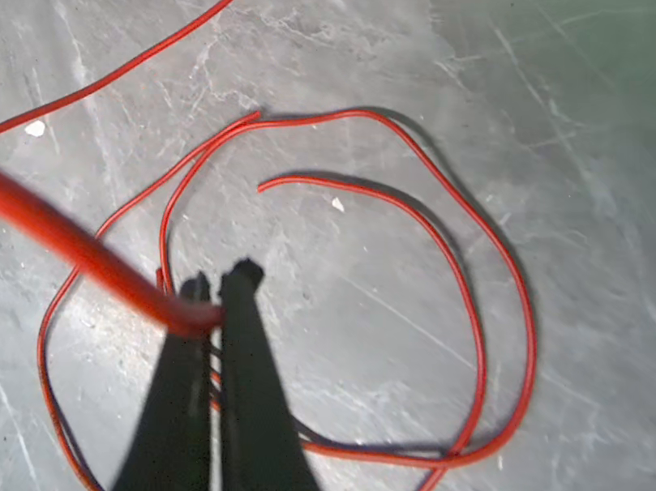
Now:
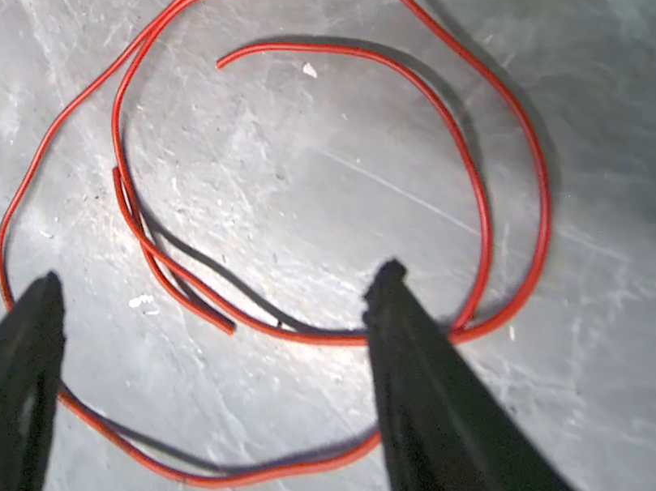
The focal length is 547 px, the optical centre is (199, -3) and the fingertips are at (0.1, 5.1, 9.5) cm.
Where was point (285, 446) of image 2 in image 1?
out of view
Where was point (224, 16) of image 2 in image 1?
[266, 146]
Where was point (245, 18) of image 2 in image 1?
[284, 150]
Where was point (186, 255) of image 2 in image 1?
[217, 358]
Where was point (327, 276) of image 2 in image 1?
[341, 392]
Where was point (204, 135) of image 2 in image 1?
[241, 249]
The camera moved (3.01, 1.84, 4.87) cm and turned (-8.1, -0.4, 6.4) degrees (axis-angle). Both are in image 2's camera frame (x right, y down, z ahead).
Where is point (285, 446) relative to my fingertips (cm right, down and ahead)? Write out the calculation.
Same point in image 1: out of view, so can't triangulate
Depth ≈ 19.5 cm
Right of the camera ≈ 3.0 cm
Down from the camera ≈ 15.0 cm
Offset = (right, down, depth) − fingertips = (3.0, 15.0, 19.5) − (0.1, 5.1, 9.5) = (2.9, 9.9, 10.0) cm
Between the fingers? no
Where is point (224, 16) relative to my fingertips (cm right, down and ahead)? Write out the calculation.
Same point in image 1: (266, 146)
Lens distortion: small
Corrected for the turn = (266, 146) rotated by (8.1, 0.4, -6.4) degrees = (280, 57)
Shift in x = 280 − 224 = 56 px
Pixels from centre = 280 − 199 = 81 px
Depth = (focal length × move right − pixels from centre × move ahead) ÷ shift = (547 × 3.01 − 81 × 4.87) ÷ 56 = (1646.47 − 394.47) ÷ 56 = 1252 ÷ 56 = 22.4 cm
Right of the camera = (x − centre x) × depth ÷ focal length = (224 − 199) × 22.4 ÷ 547 = 1.0 cm
Down from the camera = (y − centre y) × depth ÷ focal length = (16 − (-3)) × 22.4 ÷ 547 = 0.8 cm
Offset = (right, down, depth) − fingertips = (1.0, 0.8, 22.4) − (0.1, 5.1, 9.5) = (0.9, -4.3, 12.9) cm
Between the fingers? no
